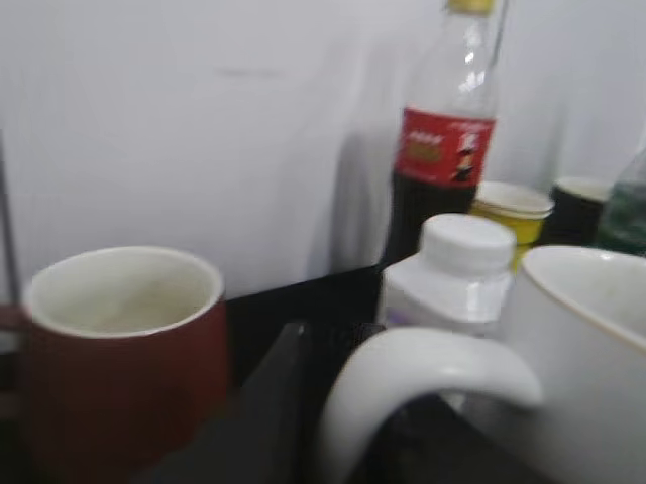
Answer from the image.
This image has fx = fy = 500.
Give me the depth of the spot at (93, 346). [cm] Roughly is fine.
18 cm
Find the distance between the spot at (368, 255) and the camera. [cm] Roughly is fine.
45 cm
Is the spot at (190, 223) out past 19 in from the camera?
No
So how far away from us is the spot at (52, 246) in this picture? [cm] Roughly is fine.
28 cm
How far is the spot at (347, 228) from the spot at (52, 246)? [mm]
225 mm
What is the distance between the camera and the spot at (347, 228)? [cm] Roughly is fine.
43 cm
